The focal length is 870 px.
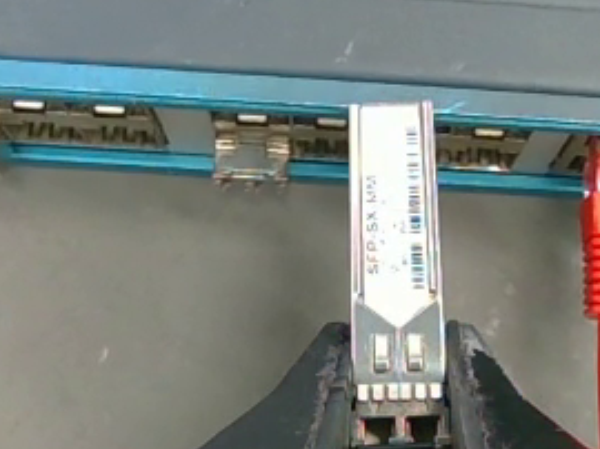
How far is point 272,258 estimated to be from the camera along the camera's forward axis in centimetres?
17.8

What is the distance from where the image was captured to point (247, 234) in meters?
0.179

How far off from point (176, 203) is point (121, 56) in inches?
1.72

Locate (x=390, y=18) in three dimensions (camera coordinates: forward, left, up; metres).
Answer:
(0.146, -0.015, 0.035)

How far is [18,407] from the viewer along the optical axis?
0.170 metres

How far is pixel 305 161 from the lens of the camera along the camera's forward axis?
0.175 metres

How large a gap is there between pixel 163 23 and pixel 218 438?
77mm

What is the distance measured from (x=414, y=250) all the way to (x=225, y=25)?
1.99 inches

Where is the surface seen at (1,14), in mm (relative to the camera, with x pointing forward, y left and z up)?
(148, 49, 34)

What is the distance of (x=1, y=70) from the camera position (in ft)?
0.477

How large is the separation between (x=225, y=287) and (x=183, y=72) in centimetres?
4.9

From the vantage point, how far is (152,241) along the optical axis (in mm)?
180

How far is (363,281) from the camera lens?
0.418ft

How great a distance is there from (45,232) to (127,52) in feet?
0.170

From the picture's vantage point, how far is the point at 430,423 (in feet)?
0.418

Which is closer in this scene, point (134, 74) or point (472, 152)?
point (134, 74)

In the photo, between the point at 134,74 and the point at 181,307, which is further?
the point at 181,307

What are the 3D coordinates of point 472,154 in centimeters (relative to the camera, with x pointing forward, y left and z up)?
(16.9, -3.4, 1.4)

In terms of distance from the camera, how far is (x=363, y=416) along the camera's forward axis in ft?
0.413

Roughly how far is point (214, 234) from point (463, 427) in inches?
3.59

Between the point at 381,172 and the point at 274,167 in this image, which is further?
the point at 274,167

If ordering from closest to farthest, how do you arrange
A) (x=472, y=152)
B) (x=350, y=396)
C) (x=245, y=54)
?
(x=350, y=396), (x=245, y=54), (x=472, y=152)

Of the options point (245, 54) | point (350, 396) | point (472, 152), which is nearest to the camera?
point (350, 396)
